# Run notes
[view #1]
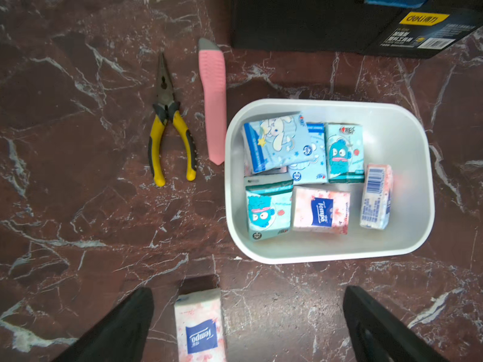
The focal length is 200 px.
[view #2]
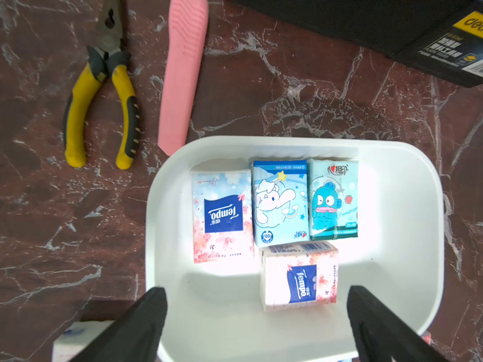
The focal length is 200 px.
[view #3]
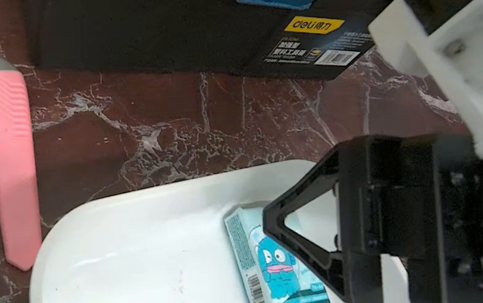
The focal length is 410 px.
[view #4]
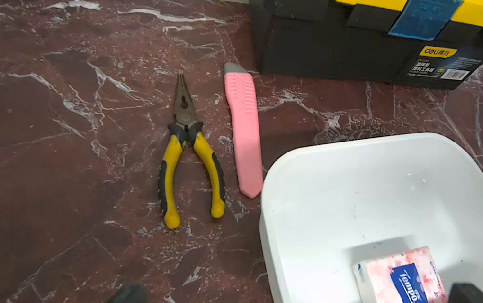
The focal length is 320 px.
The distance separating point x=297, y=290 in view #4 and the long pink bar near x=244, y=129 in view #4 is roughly 155 millimetres.
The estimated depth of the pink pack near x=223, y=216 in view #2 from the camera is 178 millimetres.
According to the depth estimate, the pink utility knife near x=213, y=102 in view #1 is 268 millimetres from the camera.
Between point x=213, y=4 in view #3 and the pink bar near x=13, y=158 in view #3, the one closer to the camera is the pink bar near x=13, y=158 in view #3.
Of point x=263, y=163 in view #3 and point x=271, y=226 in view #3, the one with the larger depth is point x=263, y=163 in view #3.
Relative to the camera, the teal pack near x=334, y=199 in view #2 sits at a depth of 190 millimetres.
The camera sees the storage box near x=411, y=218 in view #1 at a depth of 249 millimetres.
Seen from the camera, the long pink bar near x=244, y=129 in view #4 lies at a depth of 347 millimetres.
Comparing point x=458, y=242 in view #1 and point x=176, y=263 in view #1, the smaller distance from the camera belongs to point x=176, y=263 in view #1.
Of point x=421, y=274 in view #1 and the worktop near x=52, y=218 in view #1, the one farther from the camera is point x=421, y=274 in view #1.
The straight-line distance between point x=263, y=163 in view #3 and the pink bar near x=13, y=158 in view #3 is 223 millimetres.
